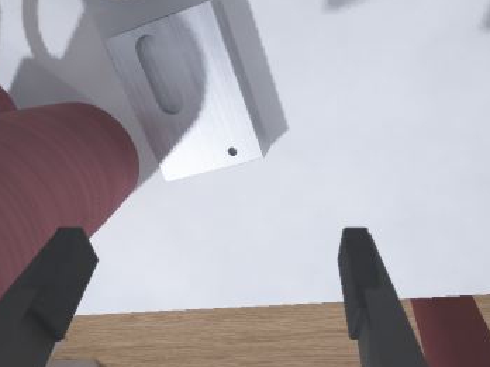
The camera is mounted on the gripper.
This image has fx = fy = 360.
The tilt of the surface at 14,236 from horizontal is 90°.
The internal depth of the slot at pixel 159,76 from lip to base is 0.6cm.
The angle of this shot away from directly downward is 29°.
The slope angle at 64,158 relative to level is 87°.
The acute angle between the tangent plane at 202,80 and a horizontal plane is 0°.
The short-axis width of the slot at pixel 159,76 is 1.6cm.
